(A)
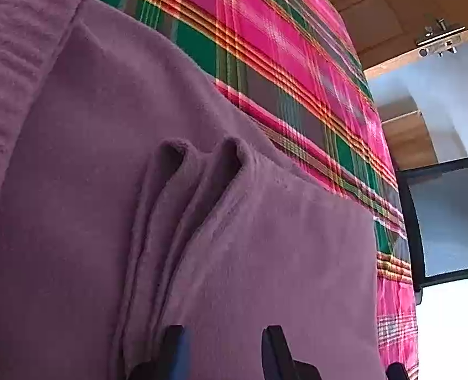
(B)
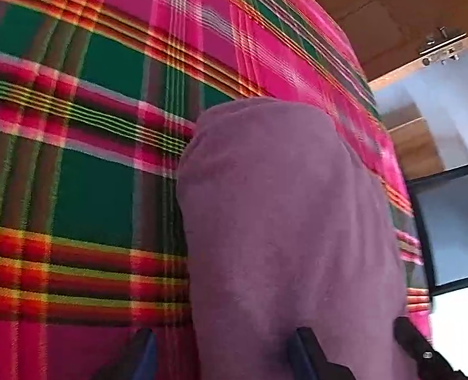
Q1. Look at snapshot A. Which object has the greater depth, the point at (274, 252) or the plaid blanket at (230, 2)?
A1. the plaid blanket at (230, 2)

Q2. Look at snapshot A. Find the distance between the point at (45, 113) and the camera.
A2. approx. 4.2 inches

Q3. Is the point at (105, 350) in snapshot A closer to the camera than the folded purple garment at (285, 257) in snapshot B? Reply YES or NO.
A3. YES

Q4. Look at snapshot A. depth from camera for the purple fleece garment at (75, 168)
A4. approx. 4.4 inches

